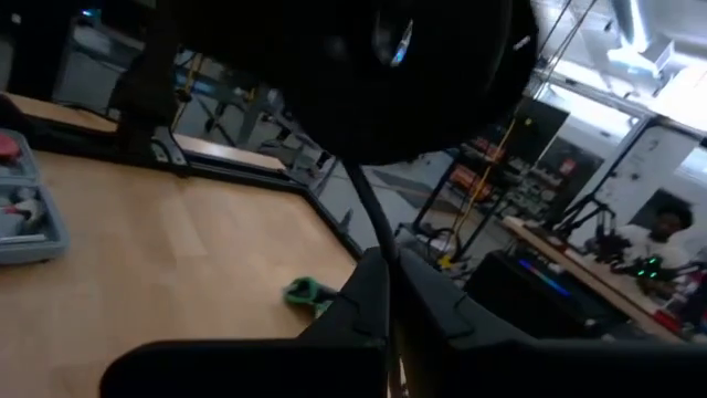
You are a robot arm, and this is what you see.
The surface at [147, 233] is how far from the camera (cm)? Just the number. 48.4
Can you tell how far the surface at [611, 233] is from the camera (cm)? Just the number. 293.8
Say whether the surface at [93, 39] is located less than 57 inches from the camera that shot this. no
